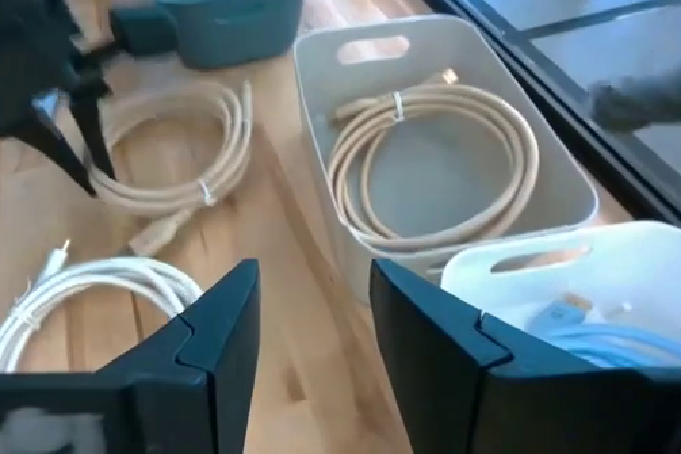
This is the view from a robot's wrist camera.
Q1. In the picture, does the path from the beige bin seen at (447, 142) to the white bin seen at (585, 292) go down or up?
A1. Down.

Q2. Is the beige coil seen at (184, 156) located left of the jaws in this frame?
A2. Yes.

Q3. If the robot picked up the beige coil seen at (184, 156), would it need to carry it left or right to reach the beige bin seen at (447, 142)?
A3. Right.

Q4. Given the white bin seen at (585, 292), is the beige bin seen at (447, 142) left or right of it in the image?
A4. Left.

